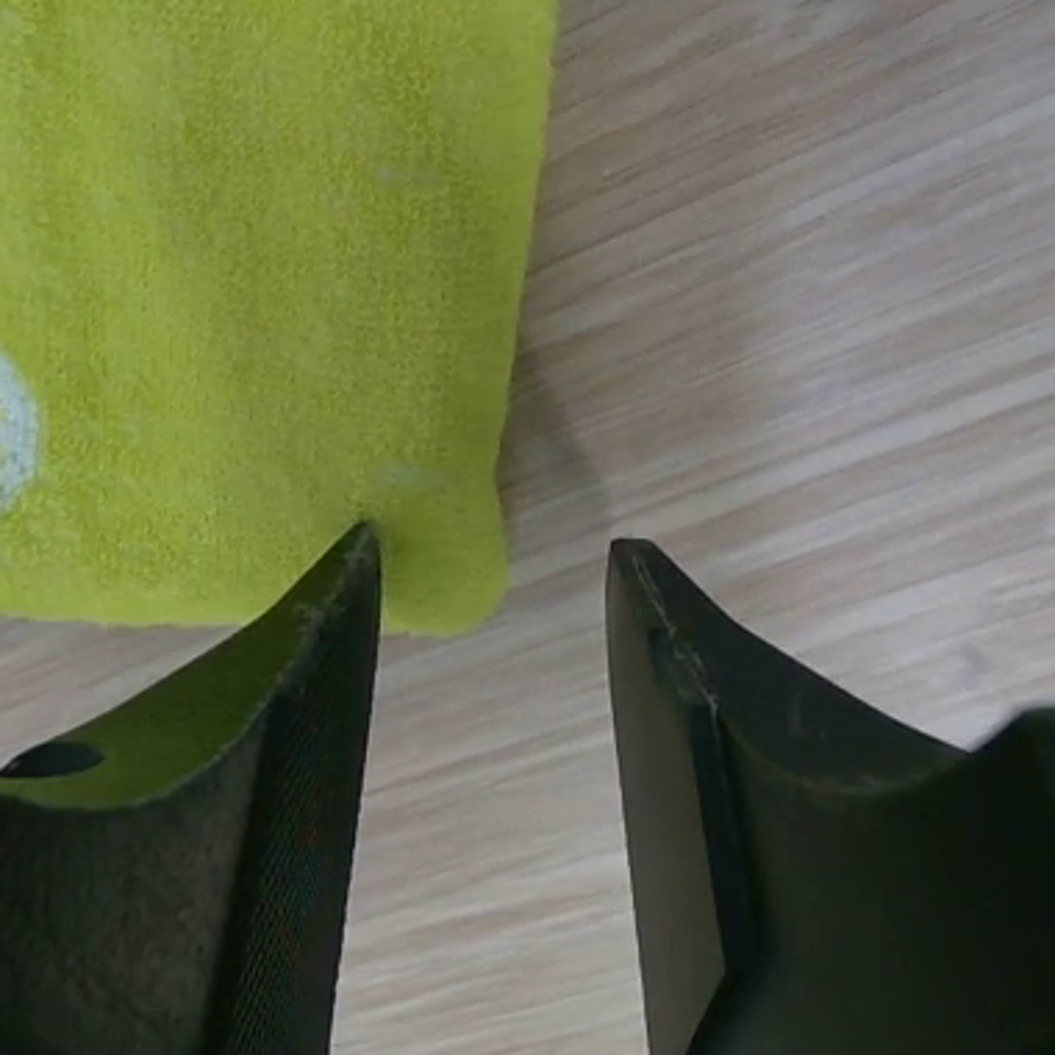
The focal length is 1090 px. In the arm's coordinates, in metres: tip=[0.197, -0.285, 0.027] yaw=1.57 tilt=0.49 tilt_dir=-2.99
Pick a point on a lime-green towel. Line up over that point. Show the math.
Lime-green towel: pixel (93, 95)
Going straight down, the gripper lands at: (502, 548)
Error right in the picture ~ -0.047 m
Error up in the picture ~ 0.061 m
Picture right, in the arm's axes = (cos(yaw), sin(yaw)) = (cos(1.57), sin(1.57)) = (0.001, 1.000)
Picture up, in the arm's axes = (-sin(yaw), cos(yaw)) = (-1.000, 0.001)
Move = error right * picture right + error up * picture up = -0.047 * (0.001, 1.000) + 0.061 * (-1.000, 0.001) = (-0.061, -0.047) m
Goal = tip + move = (0.197, -0.285) + (-0.061, -0.047) = (0.136, -0.332) m
Length of the move = sqrt((-0.061)**2 + (-0.047)**2) = 0.077 m
Already lined up (within 0.02 m)? 0.077 >= 0.02, so no
